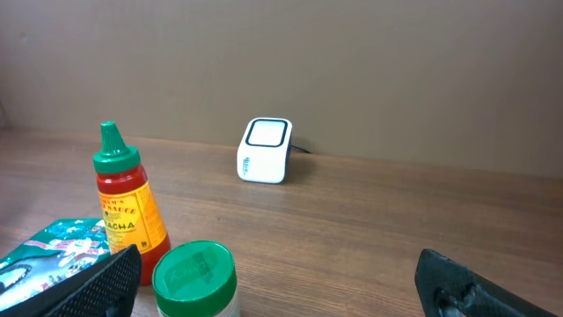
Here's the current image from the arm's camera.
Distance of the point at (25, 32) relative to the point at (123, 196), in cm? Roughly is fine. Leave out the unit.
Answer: 75
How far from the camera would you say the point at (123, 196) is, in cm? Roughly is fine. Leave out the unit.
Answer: 27
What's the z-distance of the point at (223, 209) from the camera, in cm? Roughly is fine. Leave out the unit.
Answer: 45
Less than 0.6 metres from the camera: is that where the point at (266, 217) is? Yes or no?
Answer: yes
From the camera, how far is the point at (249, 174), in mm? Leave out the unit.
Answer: 525
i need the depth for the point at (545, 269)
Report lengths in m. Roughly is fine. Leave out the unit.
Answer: 0.34
